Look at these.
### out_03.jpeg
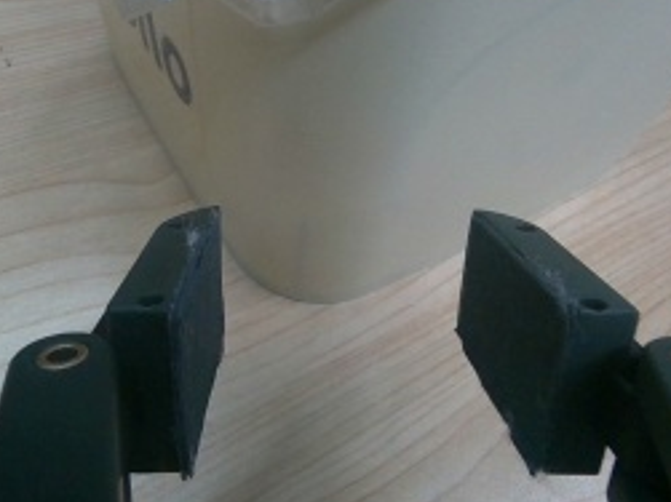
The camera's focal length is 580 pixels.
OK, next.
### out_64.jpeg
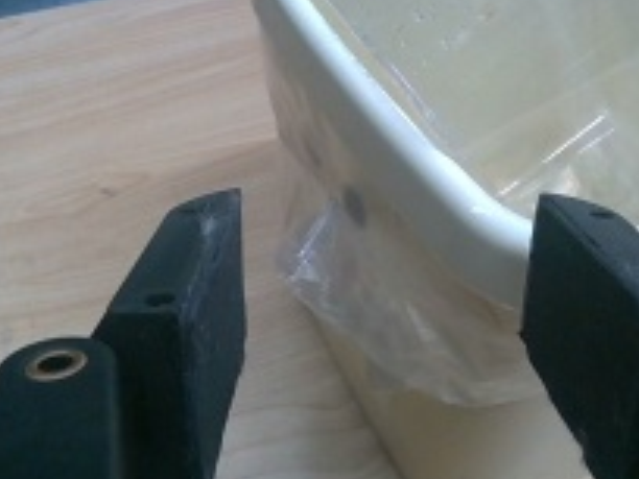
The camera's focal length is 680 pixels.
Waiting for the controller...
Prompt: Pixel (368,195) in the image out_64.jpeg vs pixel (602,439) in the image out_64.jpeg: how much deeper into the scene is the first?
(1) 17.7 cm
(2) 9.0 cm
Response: 2

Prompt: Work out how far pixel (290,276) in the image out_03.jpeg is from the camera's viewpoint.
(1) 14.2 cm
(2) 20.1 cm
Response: 1

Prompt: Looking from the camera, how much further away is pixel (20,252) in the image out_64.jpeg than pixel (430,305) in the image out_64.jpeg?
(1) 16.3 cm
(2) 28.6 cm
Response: 1

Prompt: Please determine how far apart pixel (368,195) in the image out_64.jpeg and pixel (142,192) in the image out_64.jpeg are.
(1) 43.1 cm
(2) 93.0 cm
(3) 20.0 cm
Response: 3

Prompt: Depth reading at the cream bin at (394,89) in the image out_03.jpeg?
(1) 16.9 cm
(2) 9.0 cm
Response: 2

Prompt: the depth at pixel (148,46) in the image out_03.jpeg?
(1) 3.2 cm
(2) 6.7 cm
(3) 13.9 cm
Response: 3

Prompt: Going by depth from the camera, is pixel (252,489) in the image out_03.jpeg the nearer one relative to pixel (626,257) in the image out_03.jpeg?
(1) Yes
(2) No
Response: 1

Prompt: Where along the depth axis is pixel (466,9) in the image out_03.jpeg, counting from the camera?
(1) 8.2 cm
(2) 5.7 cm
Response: 1

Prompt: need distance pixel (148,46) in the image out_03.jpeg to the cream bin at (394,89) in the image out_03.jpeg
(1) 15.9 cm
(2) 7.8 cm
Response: 2

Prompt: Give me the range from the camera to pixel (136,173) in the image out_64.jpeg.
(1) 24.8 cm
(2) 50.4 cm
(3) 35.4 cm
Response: 3

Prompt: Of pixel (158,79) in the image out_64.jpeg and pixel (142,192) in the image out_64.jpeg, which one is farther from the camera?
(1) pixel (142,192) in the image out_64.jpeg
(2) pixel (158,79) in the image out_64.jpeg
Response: 2

